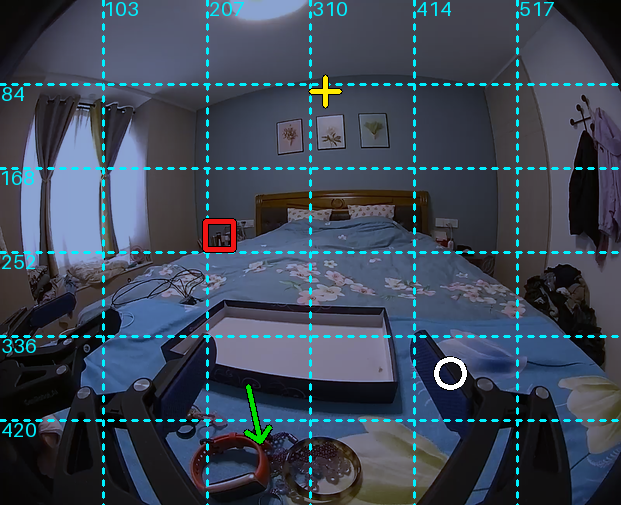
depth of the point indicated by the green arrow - 15.1 centimeters
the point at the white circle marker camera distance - 6.7 centimeters
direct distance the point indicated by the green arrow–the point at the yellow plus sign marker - 281.4 centimeters
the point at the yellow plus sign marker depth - 206.2 centimeters
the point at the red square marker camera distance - 253.0 centimeters
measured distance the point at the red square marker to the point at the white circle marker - 272.5 centimeters
